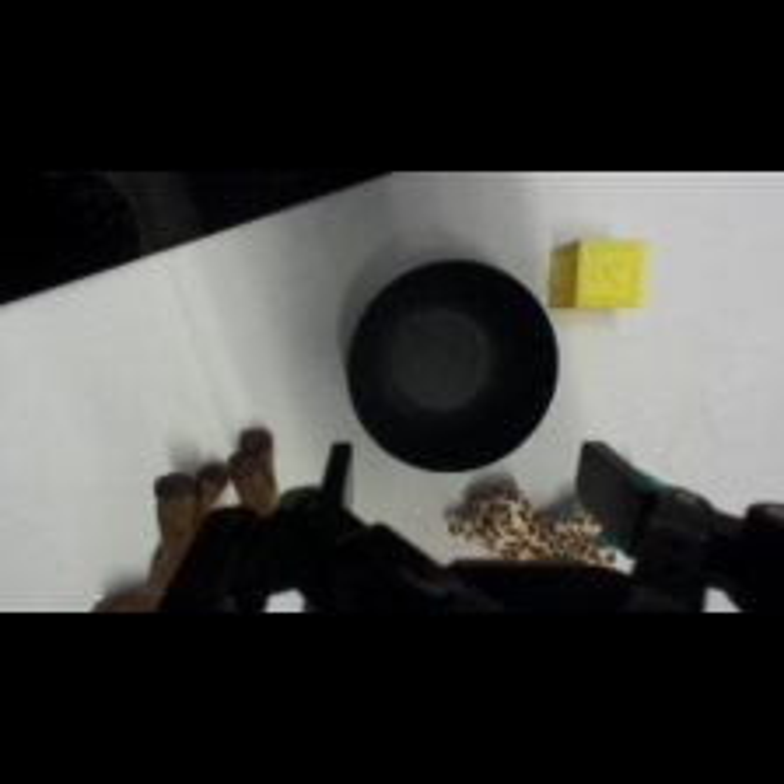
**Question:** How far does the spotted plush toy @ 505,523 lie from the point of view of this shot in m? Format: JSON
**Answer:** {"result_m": 0.380}

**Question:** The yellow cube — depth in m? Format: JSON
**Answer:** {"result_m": 0.357}

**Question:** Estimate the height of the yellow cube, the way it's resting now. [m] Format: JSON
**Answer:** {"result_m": 0.051}

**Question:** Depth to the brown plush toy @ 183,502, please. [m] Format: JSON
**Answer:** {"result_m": 0.356}

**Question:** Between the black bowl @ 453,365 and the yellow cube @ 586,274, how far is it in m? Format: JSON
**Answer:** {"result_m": 0.138}

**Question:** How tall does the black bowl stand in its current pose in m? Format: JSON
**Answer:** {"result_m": 0.058}

